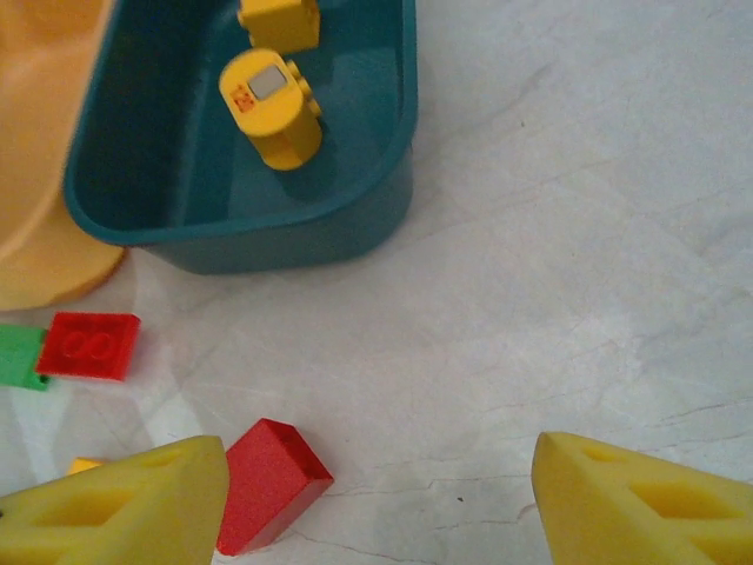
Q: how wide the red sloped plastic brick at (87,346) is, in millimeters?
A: 32
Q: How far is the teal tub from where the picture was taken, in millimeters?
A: 266
